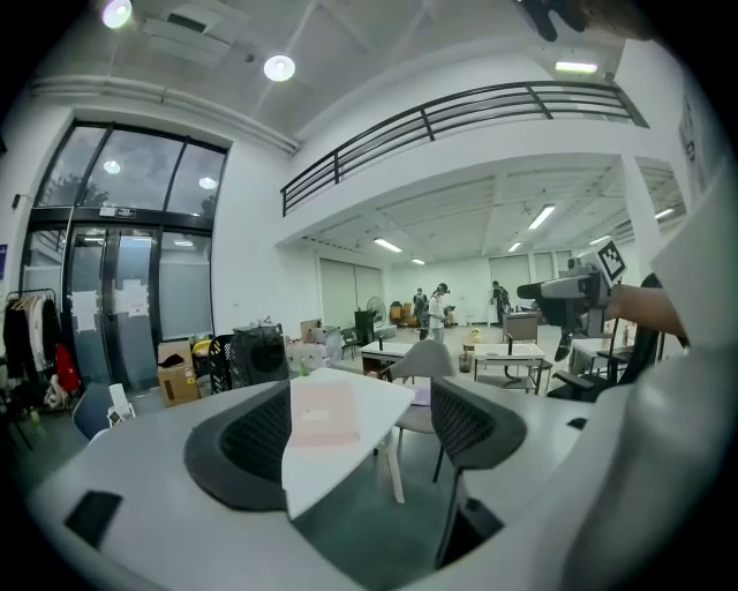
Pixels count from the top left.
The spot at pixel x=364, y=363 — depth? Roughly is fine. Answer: 2.23 m
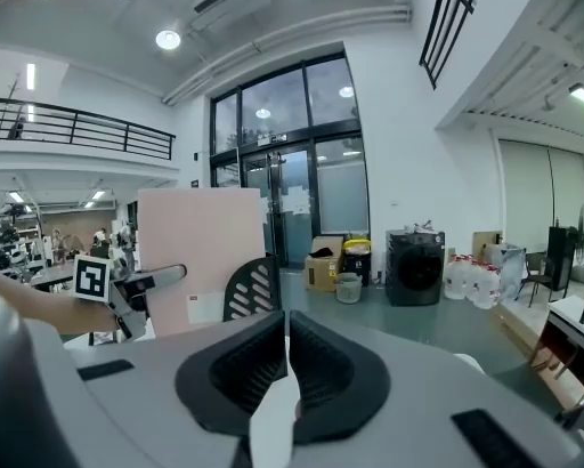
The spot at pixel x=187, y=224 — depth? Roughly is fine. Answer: 0.28 m
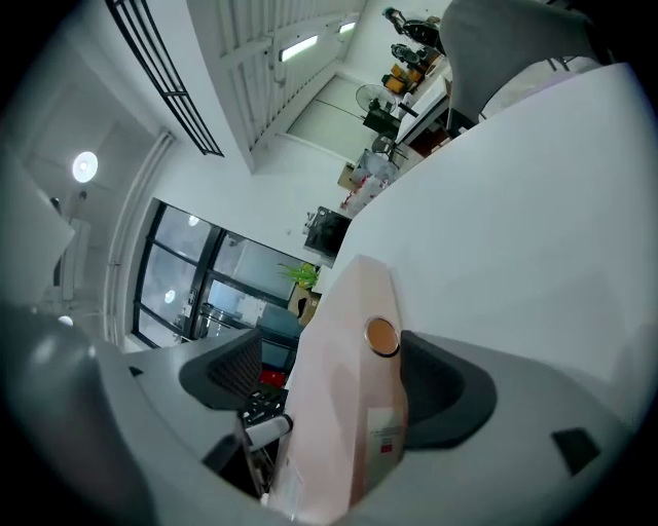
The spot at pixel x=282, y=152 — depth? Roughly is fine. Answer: 2.82 m
